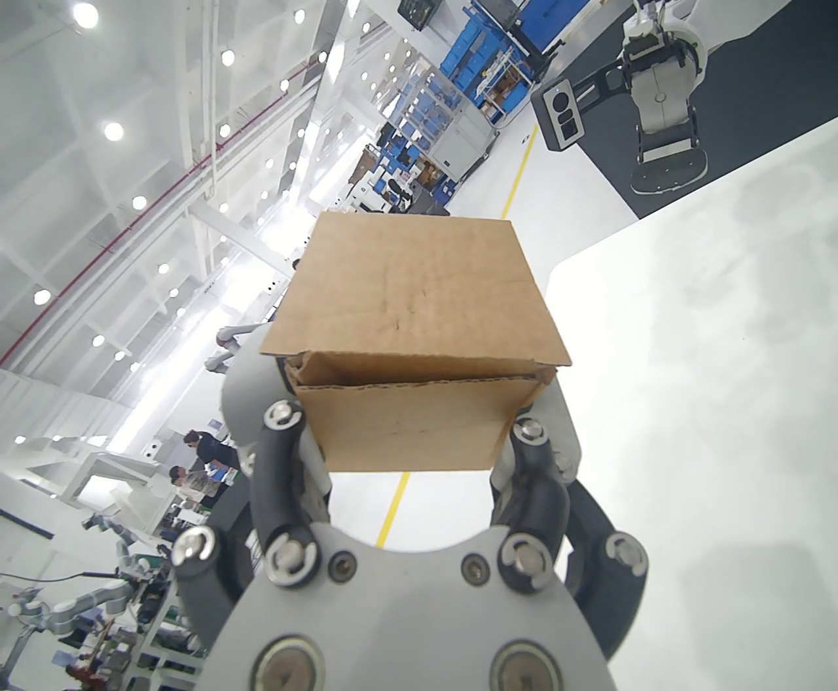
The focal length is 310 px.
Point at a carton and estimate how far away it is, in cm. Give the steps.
Pixel: (409, 328)
Endpoints: (264, 340), (566, 348)
Span in pixels = √((566 - 264)² + (348 - 340)²) = 302 px
True span ≈ 8.0 cm
Depth = focal length × true span / span in pixels = 310 × 8.0 / 302 = 8.2 cm
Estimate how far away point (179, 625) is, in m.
2.83
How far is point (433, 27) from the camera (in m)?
5.48
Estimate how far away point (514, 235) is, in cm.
12.0
